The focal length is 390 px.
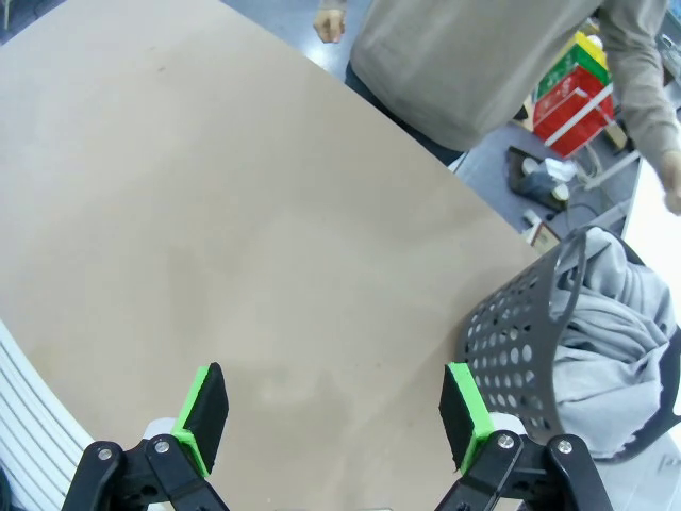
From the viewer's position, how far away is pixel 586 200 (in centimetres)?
188.2

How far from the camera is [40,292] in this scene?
367 millimetres

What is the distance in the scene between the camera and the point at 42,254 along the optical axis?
37.9cm

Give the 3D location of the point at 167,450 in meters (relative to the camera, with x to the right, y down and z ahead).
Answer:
(-0.044, 0.047, 0.085)

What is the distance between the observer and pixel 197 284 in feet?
1.380

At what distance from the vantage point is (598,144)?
209.4cm

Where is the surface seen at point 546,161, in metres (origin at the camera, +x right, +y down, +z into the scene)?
(0.959, -0.490, 1.582)

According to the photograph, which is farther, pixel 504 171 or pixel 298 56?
pixel 504 171

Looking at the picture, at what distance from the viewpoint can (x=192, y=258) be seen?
42.8 centimetres

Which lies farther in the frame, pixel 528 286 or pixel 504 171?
pixel 504 171

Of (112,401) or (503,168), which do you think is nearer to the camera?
(112,401)

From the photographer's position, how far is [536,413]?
288mm

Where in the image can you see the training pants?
(617, 334)

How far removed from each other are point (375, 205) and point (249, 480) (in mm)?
371

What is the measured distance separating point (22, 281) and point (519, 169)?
2018 millimetres

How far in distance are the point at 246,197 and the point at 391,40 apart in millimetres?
367

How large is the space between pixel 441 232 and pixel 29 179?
583 mm

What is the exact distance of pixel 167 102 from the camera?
48.1cm
